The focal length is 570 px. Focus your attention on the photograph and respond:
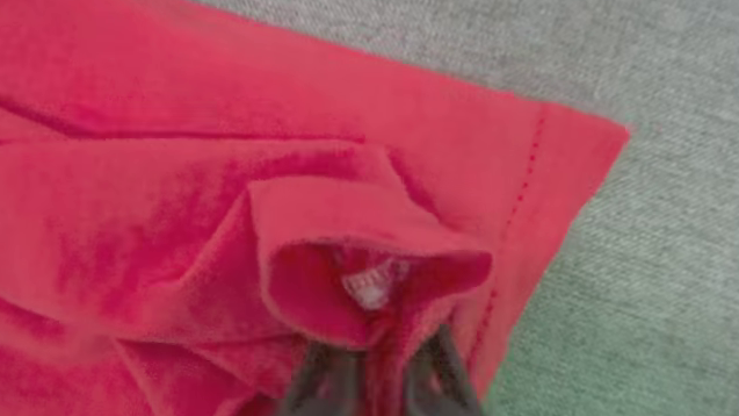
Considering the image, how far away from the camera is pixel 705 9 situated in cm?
11.9

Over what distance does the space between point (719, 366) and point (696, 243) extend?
0.025 meters

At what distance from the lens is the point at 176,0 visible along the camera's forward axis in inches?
4.94

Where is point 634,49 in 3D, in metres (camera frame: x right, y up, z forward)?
(0.054, 0.032, 0.118)

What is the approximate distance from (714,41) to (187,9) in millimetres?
110

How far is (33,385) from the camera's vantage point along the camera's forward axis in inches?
4.62

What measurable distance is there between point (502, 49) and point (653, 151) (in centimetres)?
3.7

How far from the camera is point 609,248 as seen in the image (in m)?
0.115

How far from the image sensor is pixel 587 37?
0.391ft

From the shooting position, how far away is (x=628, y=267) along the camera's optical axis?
0.115 metres

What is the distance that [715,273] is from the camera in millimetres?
113

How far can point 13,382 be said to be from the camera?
118 mm

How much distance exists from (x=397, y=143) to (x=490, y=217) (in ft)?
0.074

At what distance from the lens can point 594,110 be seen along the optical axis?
0.117m

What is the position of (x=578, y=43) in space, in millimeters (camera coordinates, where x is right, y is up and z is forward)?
(43, 34, 119)

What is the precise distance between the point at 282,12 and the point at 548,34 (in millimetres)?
57

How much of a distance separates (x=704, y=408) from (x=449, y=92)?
80 millimetres

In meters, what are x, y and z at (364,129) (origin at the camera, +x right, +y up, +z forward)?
(-0.001, 0.015, 0.111)
